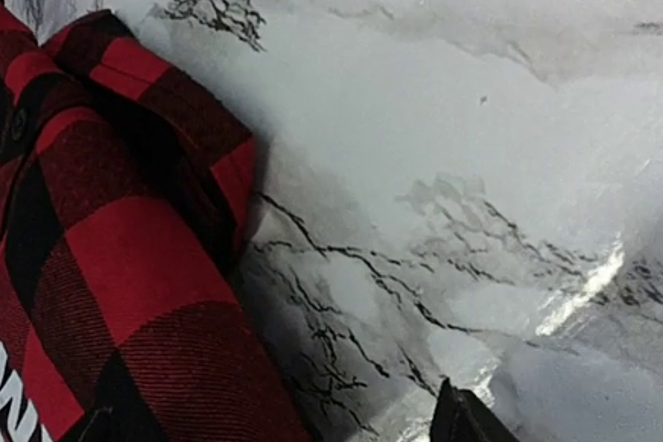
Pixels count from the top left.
Where along the depth axis is the red-and-black checked soft garment at (x=99, y=178), counting from the camera (centimeters)? Digits only. 15
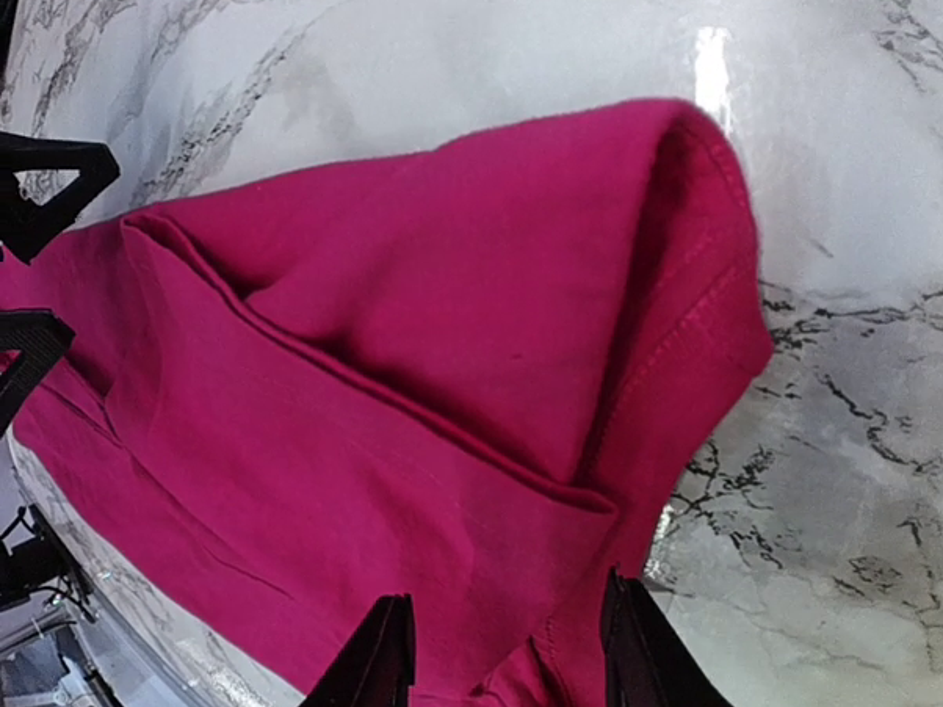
Where along the depth axis is the magenta cloth at (x=433, y=377), counting from the camera (centimeters)? Digits only. 11
